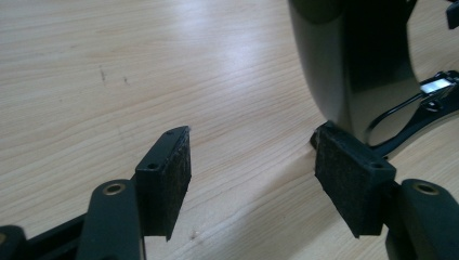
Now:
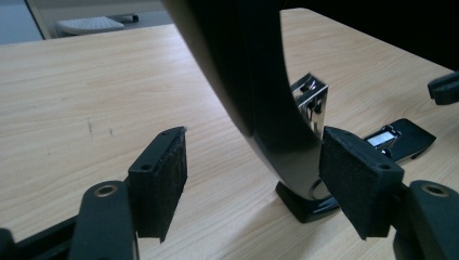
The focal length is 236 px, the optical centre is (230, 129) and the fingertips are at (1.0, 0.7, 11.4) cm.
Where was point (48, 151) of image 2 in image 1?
[59, 98]
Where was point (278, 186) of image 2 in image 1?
[314, 137]
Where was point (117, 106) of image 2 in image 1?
[131, 55]
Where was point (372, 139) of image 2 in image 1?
[427, 85]
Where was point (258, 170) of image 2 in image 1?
[289, 121]
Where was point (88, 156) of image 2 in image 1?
[102, 104]
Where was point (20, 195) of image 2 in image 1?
[32, 141]
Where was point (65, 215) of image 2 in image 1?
[82, 161]
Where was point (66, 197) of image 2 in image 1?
[82, 144]
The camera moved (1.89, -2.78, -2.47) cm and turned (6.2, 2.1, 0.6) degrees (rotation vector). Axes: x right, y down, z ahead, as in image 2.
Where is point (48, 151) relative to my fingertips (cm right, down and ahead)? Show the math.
Same point in image 1: (59, 98)
Lens distortion: small
Corrected for the turn = (59, 98) rotated by (-6.2, -2.1, -0.6) degrees = (47, 125)
Shift in y = 125 - 151 = -26 px
Pixels from centre = 125 - 129 = -4 px
Depth = (focal length * move down - pixels from centre * move ahead) / shift = (236 * (-2.78) - (-4) * (-2.47)) / (-26) = (-656.08 - 9.88) / (-26) = -665.96 / (-26) = 25.6 cm
Right of the camera ≈ -20.0 cm
Down from the camera ≈ 2.4 cm
From the fingertips = (right, down, depth) - fingertips = (-20.0, 2.4, 25.6) - (1.0, 0.7, 11.4) = (-21.0, 1.7, 14.2) cm
Would closing now pinch that exact spot? no
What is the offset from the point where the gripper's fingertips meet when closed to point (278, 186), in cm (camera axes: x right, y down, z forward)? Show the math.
Same point in image 1: (314, 137)
Lens distortion: small
Corrected for the turn = (314, 137) rotated by (-6.2, -2.1, -0.6) degrees = (305, 162)
Shift in x = 305 - 278 = 27 px
Pixels from centre = 305 - 230 = 75 px
Depth = (focal length * move right - pixels from centre * move ahead) / shift = (236 * 1.89 - 75 * (-2.47)) / 27 = (446.04 - (-185.25)) / 27 = 631.29 / 27 = 23.4 cm
Right of the camera = (x - centre x) * depth / focal length = (278 - 230) * 23.4 / 236 = 4.8 cm
Down from the camera = (y - centre y) * depth / focal length = (186 - 129) * 23.4 / 236 = 5.7 cm
From the fingertips = (right, down, depth) - fingertips = (4.8, 5.7, 23.4) - (1.0, 0.7, 11.4) = (3.8, 5.0, 12.0) cm
Would closing now pinch that exact spot? no
